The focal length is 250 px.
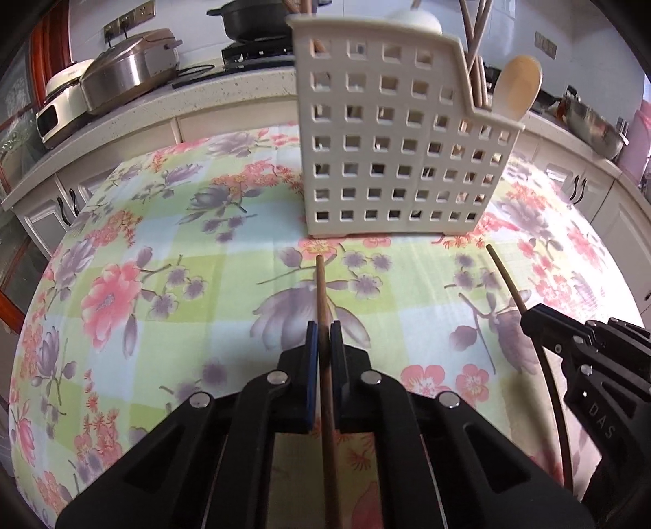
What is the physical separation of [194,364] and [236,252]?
0.09m

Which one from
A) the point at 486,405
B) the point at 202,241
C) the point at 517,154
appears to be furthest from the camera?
the point at 517,154

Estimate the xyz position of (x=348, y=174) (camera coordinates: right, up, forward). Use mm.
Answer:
(15, 57, 145)

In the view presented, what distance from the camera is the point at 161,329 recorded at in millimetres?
138

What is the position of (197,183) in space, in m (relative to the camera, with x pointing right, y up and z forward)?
(-0.144, 0.096, 0.248)

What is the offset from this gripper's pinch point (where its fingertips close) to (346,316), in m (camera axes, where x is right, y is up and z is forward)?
(0.013, 0.006, 0.017)

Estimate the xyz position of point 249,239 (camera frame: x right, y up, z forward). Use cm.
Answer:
(-5.9, 2.2, 18.9)

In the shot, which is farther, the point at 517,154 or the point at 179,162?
the point at 517,154

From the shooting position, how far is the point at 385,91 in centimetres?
10.2

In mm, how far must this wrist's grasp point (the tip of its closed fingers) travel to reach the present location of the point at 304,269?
54

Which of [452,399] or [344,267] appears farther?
[344,267]

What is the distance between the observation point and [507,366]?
12.0cm

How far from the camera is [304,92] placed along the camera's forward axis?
102 mm

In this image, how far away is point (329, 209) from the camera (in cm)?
16.4

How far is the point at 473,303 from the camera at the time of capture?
151 mm

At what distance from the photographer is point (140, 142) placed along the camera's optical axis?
31.7 centimetres

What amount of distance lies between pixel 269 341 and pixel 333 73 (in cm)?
14.6

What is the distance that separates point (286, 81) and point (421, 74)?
0.27 metres

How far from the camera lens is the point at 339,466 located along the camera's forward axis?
94 millimetres

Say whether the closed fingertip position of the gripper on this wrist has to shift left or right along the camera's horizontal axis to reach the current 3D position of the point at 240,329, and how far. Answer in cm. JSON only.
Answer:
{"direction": "left", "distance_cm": 5.0}

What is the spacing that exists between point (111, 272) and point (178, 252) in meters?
0.08

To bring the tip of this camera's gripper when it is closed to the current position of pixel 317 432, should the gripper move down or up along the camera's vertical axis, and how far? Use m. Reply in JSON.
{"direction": "down", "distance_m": 0.047}

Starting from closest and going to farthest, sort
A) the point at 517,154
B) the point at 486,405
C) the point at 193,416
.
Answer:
the point at 193,416 < the point at 486,405 < the point at 517,154

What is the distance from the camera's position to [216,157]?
0.29m

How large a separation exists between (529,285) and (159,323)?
11.28 inches

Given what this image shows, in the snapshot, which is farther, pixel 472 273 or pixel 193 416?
pixel 472 273

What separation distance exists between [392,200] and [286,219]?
0.09 metres
